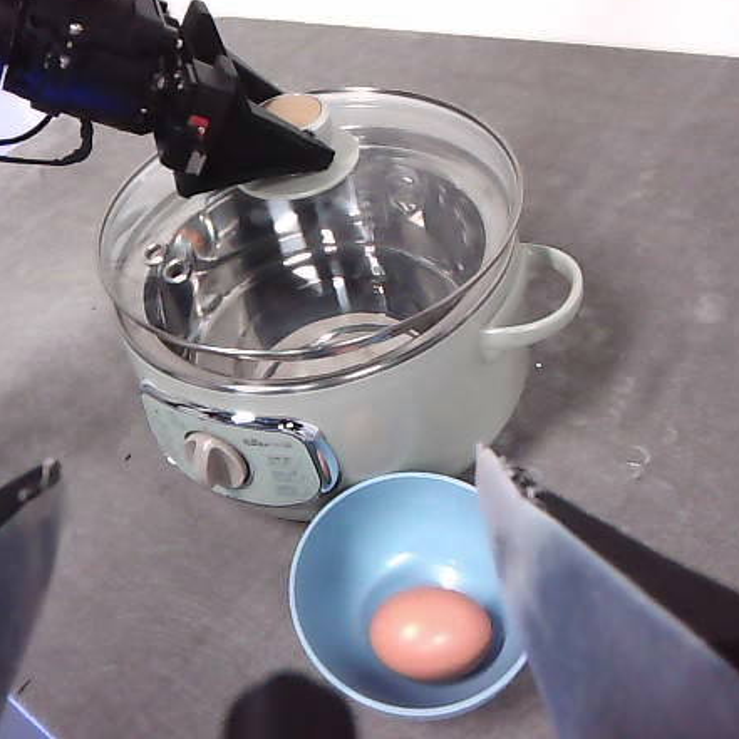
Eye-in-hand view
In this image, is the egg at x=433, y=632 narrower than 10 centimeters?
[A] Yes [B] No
A
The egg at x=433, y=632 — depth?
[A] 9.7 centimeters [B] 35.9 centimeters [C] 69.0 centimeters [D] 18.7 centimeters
B
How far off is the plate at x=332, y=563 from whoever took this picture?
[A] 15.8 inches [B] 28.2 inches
A
